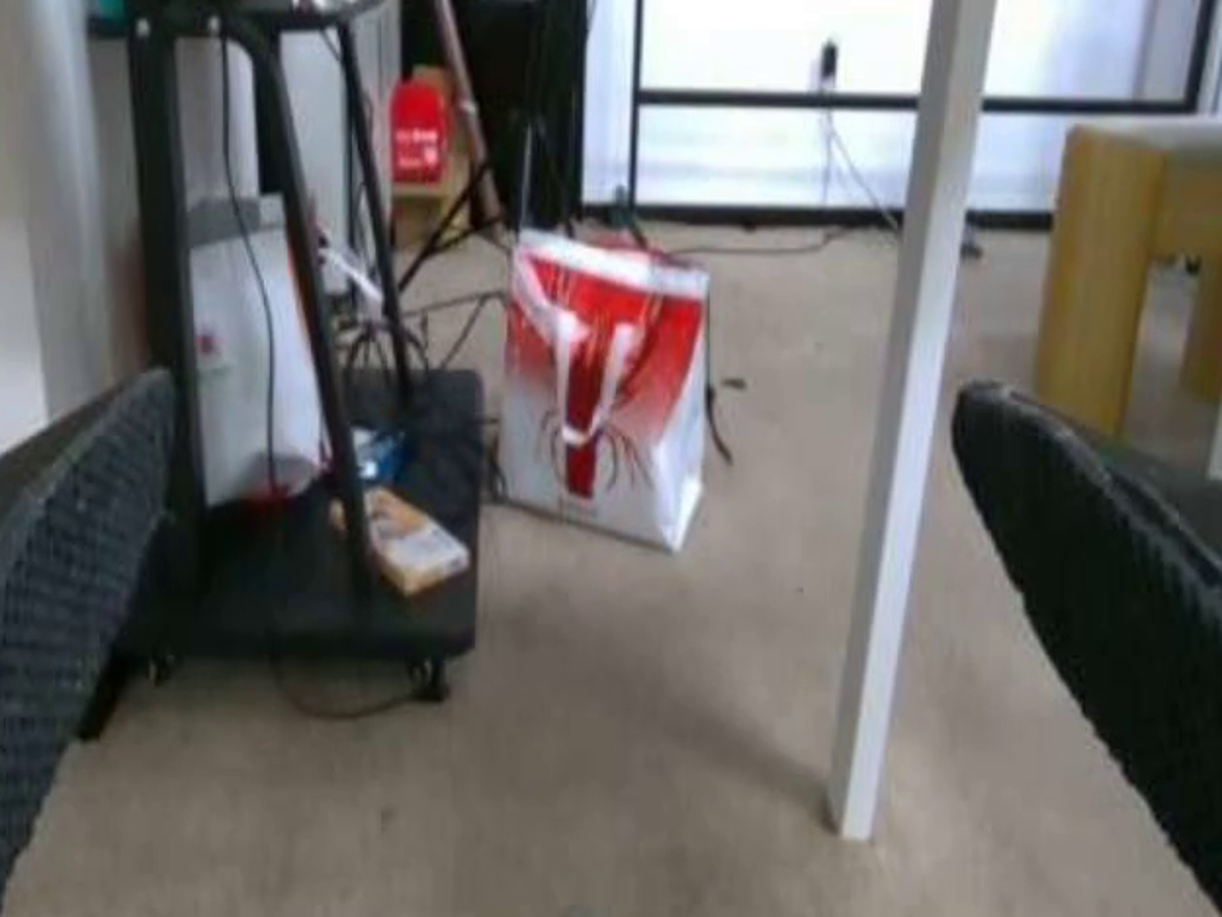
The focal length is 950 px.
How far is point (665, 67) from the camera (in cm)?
292.9
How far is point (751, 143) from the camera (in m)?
2.94
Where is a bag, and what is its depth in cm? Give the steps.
Position in the image: (603, 390)
Edges: (505, 383), (702, 397)
Apparent size = √((702 − 505)² + (397 − 383)²) = 197 px
Actual size ≈ 28.8 cm
Depth = focal length × actual size / apparent size = 950 × 28.8 / 197 = 138.9 cm
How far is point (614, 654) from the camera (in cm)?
118.1
